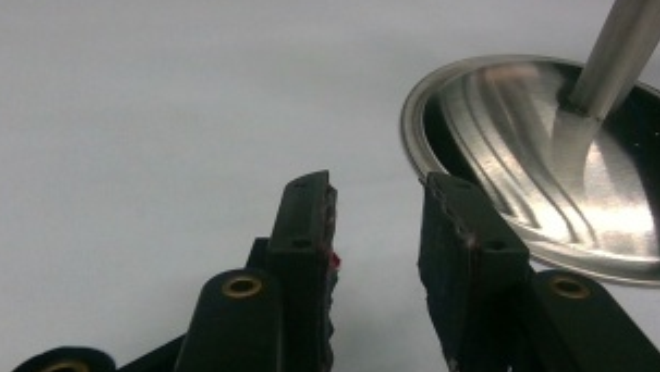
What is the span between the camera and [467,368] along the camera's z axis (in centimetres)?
7.7

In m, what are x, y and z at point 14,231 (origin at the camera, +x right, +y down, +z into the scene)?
(-0.102, 0.015, 0.151)

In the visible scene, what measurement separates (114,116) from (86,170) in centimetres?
3.5

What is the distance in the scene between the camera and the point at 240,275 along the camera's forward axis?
0.072 m

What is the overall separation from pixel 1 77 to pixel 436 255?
22.3 centimetres

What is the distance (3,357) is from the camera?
12.0cm

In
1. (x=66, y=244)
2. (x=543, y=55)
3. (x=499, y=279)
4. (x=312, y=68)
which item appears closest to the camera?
(x=499, y=279)

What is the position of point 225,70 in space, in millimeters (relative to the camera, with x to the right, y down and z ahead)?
(-51, -56, 230)

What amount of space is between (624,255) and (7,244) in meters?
0.197

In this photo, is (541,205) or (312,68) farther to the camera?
(312,68)

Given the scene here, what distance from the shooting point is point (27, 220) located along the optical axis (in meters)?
0.155

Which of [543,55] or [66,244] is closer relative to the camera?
[66,244]

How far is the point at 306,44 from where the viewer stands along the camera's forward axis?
0.832 feet

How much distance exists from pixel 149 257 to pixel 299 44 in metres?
0.151

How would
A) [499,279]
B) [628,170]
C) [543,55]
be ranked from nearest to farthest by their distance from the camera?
[499,279]
[628,170]
[543,55]

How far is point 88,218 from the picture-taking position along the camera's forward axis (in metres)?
0.157

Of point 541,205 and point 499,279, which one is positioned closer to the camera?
point 499,279

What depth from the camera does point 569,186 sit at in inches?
6.78

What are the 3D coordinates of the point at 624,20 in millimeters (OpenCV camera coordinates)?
(99, -56, 159)

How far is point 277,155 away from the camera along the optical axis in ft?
0.607

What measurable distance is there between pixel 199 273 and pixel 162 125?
8.0 centimetres

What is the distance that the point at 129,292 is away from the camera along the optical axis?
0.136 metres

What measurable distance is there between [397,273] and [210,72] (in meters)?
0.140
